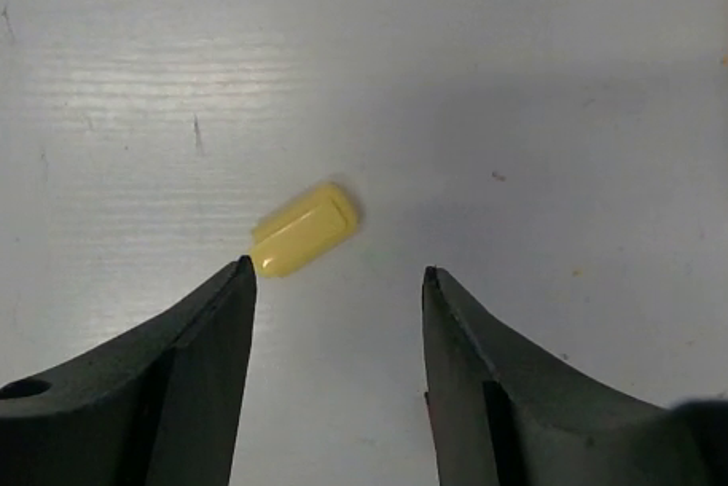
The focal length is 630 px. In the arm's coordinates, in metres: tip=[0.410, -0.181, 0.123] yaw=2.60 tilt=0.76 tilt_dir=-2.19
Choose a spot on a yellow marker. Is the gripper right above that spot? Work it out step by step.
Yellow marker: pixel (319, 220)
Where the gripper would land: (333, 218)
Gap right in the picture: about -0.006 m
Gap up in the picture: about -0.001 m
Picture right, in the arm's axes = (cos(yaw), sin(yaw)) = (cos(2.60), sin(2.60)) = (-0.857, 0.516)
Picture up, in the arm's axes = (-sin(yaw), cos(yaw)) = (-0.516, -0.857)
Move = gap right * picture right + gap up * picture up = -0.006 * (-0.857, 0.516) + (-0.001) * (-0.516, -0.857) = (0.006, -0.002) m
Target = tip + move = (0.410, -0.181) + (0.006, -0.002) = (0.416, -0.183) m
Distance to move = sqrt(0.006^2 + (-0.002)^2) = 0.006 m
Lined up (within 0.02 m)? 0.006 < 0.02, so yes
